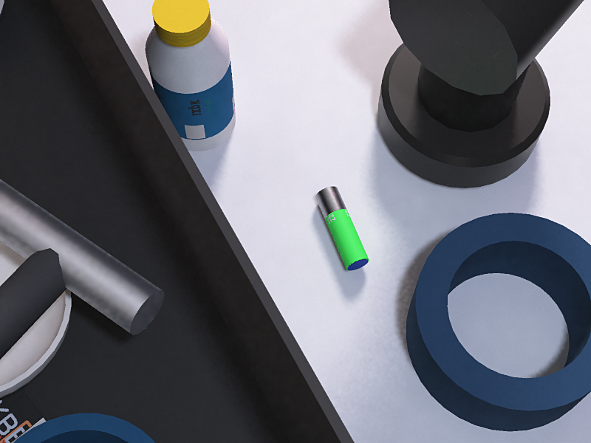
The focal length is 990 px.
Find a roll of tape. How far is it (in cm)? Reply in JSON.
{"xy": [527, 259], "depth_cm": 55.2}
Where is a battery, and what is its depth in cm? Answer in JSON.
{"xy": [342, 228], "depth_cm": 57.3}
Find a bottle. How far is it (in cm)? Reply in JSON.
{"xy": [192, 71], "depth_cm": 53.3}
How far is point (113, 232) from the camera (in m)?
0.583
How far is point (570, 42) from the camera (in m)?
0.644
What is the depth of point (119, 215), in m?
0.588
